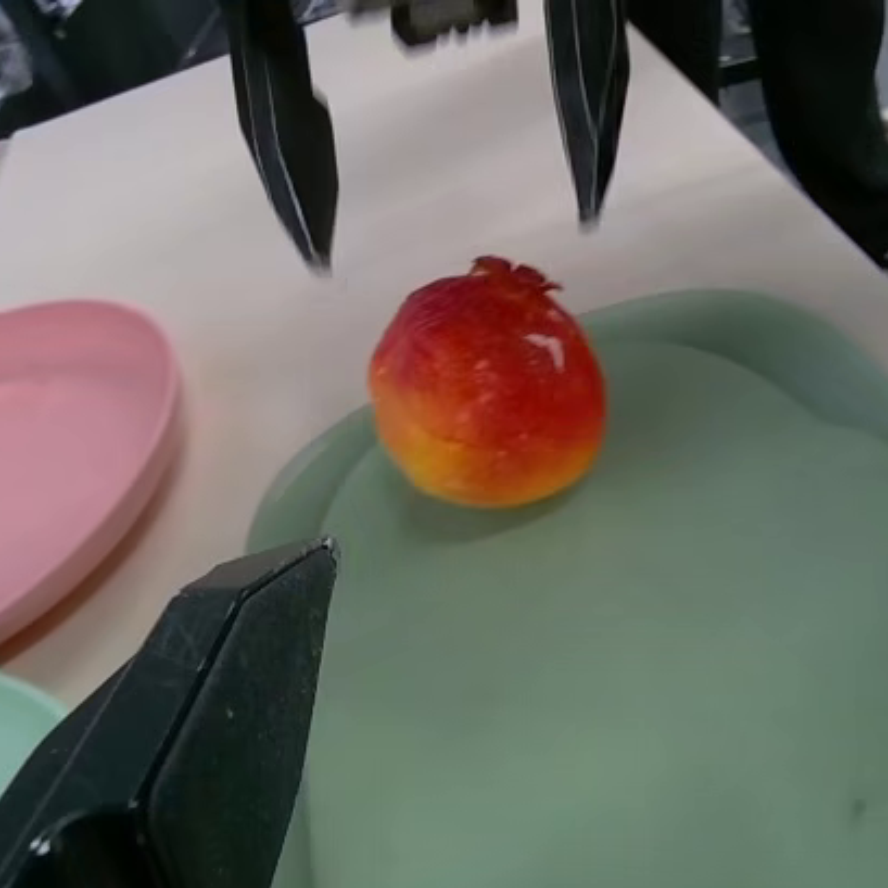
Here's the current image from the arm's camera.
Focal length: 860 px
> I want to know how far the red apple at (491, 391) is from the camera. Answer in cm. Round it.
22 cm
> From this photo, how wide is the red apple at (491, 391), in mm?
61 mm
